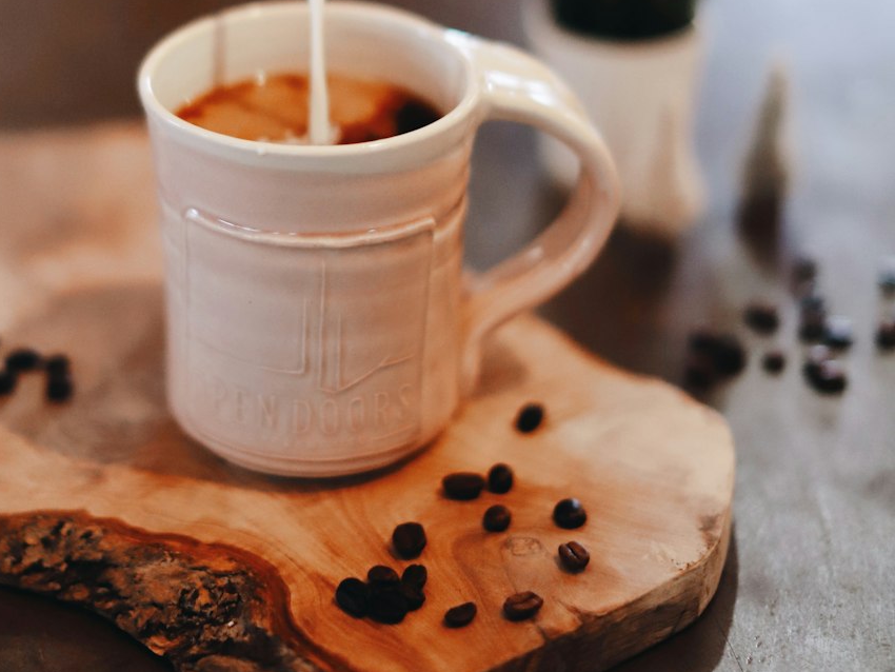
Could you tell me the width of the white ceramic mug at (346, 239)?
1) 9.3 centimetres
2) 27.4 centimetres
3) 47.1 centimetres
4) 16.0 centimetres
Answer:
1) 9.3 centimetres
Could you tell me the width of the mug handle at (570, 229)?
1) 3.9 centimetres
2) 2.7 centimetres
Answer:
1) 3.9 centimetres
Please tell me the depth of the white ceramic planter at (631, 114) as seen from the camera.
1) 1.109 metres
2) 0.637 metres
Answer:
2) 0.637 metres
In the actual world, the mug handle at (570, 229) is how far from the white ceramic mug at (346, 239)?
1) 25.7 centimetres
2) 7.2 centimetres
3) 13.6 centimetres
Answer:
2) 7.2 centimetres
